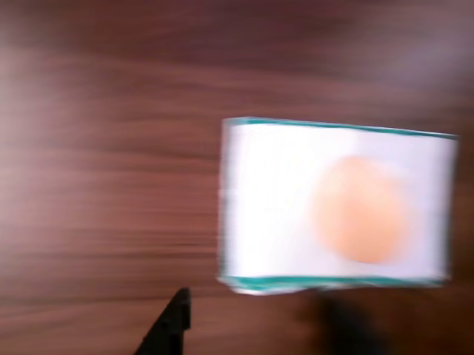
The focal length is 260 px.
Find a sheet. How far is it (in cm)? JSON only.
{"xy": [266, 207], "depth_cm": 20.5}
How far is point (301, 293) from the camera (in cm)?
20.9
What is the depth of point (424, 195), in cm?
23.0
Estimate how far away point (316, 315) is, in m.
0.212
